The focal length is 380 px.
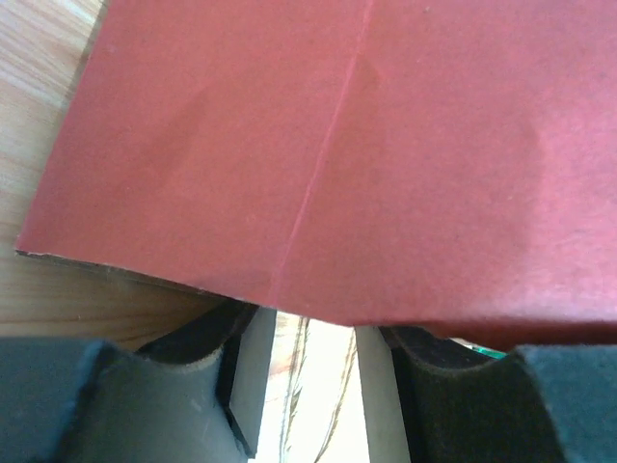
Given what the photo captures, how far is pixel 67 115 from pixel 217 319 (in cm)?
5.7

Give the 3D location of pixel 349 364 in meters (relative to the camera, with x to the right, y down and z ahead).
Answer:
(0.022, 0.082, 0.239)

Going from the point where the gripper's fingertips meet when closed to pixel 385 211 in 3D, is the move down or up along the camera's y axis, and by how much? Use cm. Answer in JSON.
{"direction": "up", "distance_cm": 2.4}

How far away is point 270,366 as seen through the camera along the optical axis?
0.522 feet

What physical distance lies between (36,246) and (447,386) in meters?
0.080

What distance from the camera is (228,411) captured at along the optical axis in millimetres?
75

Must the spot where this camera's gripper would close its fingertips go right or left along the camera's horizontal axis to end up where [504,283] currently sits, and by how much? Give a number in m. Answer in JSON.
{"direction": "right", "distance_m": 0.043}

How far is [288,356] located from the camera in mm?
172

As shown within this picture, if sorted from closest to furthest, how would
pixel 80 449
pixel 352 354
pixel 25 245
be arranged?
pixel 80 449, pixel 25 245, pixel 352 354

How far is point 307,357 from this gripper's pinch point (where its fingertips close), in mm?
57

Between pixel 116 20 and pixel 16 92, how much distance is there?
28 millimetres

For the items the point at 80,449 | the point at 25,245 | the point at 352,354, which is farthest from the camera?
the point at 352,354

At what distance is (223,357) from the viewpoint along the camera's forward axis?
0.233 feet

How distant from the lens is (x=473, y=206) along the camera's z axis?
0.277ft

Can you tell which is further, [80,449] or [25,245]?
[25,245]

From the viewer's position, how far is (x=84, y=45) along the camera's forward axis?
82 millimetres

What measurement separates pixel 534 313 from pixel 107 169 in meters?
0.099

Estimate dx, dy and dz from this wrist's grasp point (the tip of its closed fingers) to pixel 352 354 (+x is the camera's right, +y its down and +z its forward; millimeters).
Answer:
(25, 59, 94)

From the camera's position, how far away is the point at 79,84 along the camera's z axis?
0.082 meters

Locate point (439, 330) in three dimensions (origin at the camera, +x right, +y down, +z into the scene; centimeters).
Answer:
(2.8, 2.2, 8.6)

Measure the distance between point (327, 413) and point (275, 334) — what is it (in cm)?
8.5

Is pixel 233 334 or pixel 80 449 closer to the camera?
pixel 80 449

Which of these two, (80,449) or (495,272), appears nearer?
(80,449)

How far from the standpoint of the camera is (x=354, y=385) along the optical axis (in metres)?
0.251

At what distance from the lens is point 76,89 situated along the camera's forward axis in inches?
3.20

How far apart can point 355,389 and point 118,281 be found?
0.656 ft

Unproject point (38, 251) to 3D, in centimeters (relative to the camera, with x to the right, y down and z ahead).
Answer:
(-5.6, 0.3, 7.5)
